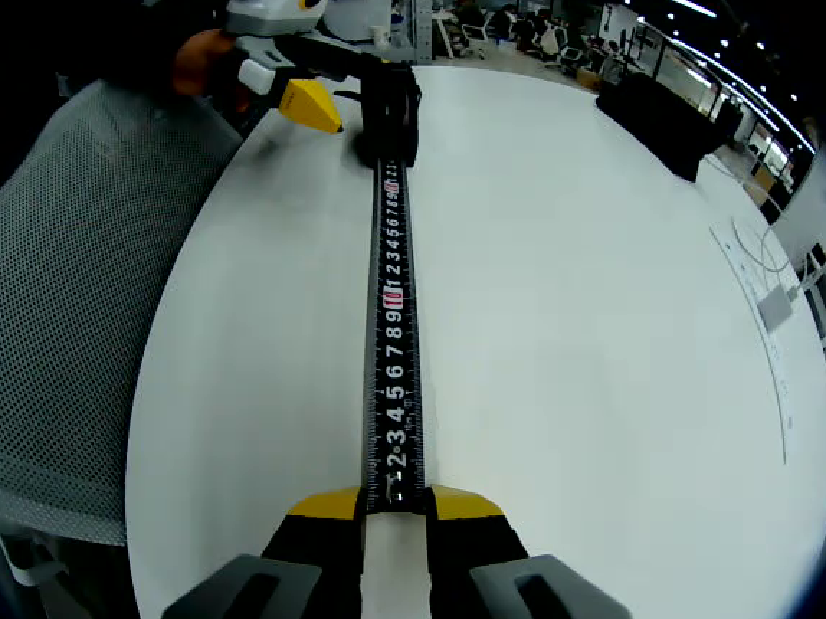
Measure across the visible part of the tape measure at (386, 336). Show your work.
True size ≈ 2.3 cm
Edge pixels: (369, 336), (418, 336)
Size in the image = 418 - 369 = 49 px
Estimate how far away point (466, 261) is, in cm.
17.6
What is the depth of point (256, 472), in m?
0.13
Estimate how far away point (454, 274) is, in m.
0.17
